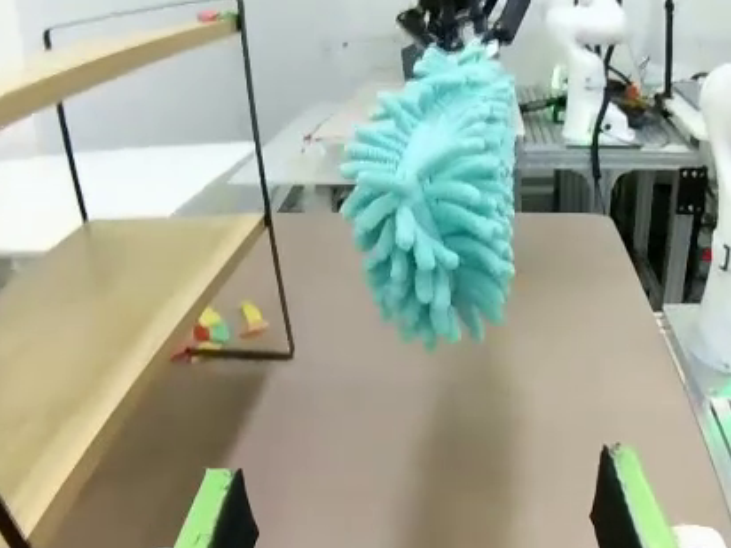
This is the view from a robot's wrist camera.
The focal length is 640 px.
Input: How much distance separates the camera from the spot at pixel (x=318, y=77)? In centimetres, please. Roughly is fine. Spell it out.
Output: three hundred forty-three centimetres
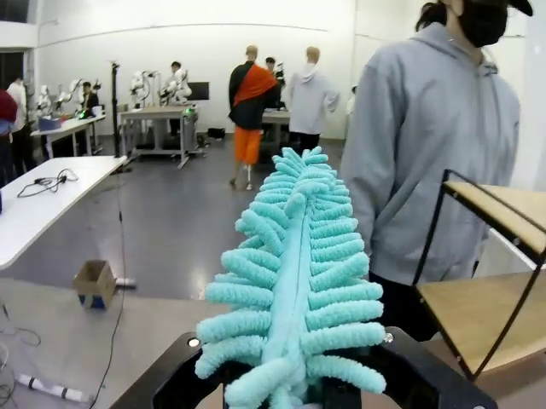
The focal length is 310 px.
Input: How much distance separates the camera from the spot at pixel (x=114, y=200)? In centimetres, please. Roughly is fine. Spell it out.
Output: three hundred twenty-eight centimetres
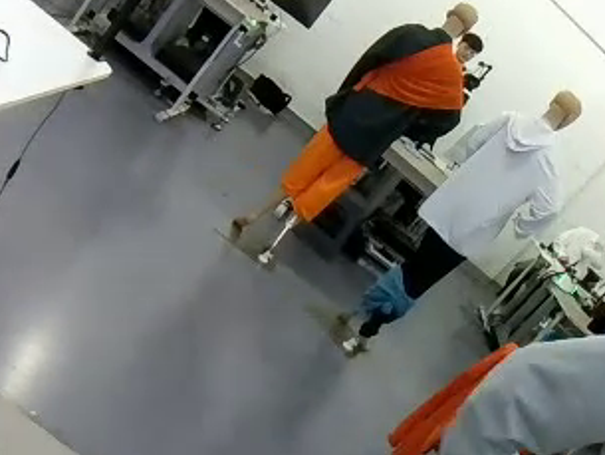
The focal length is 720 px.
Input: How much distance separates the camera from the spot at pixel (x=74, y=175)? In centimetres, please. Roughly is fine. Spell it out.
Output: three hundred twenty-seven centimetres
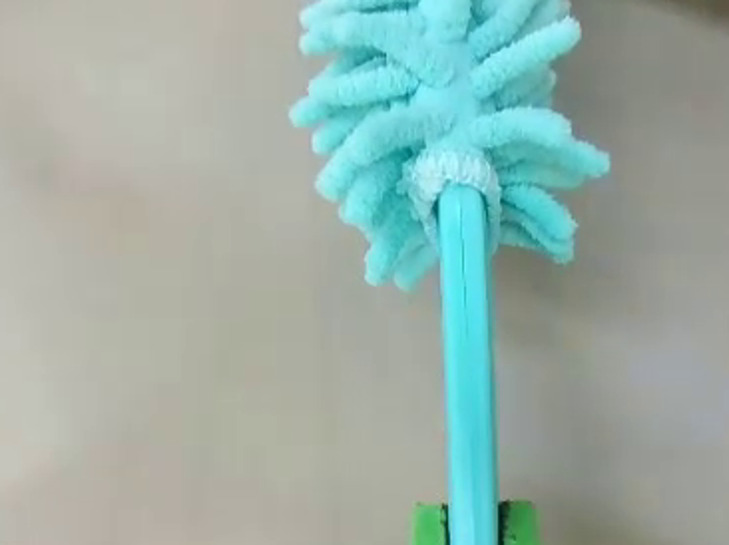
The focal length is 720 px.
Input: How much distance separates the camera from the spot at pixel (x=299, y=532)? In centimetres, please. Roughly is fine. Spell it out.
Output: thirty-one centimetres
